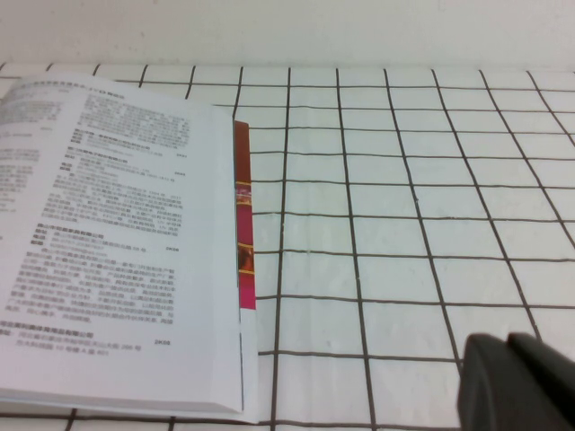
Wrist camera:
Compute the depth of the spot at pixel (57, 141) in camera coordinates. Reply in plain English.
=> 13.8 inches, roughly.
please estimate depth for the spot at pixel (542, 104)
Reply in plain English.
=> Around 20.0 inches.
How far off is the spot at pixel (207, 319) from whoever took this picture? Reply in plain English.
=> 11.6 inches.
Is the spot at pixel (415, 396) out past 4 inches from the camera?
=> Yep
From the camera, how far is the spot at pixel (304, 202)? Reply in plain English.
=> Approximately 15.2 inches.
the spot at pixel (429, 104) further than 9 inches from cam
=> Yep
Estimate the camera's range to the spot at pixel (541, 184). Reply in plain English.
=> 16.2 inches, roughly.
